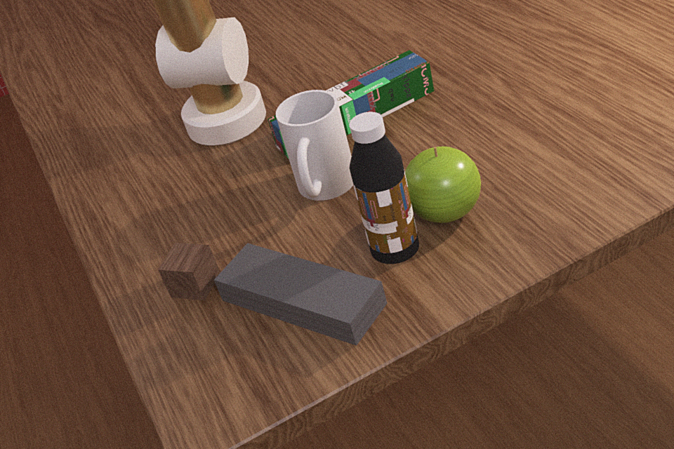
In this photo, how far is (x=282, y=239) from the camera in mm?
923

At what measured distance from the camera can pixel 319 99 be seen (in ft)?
3.11

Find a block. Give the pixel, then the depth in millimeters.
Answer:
(302, 292), 812 millimeters

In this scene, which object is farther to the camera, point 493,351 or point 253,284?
point 493,351

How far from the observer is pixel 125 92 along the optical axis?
1244 millimetres

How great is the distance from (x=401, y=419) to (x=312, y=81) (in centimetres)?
78.7

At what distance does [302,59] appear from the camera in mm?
1209

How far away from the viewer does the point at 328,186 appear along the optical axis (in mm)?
947

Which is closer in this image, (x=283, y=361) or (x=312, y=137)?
(x=283, y=361)

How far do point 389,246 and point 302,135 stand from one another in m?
0.15

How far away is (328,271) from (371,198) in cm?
8.1

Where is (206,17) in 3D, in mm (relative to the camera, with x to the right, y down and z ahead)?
(-149, -237, 1004)

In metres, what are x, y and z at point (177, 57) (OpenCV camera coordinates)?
(-0.185, -0.194, 1.026)

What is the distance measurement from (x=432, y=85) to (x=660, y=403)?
0.86 m

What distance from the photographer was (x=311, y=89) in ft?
3.75

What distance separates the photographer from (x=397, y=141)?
1.01m

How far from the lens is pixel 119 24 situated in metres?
1.43

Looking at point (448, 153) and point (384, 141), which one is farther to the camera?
point (448, 153)
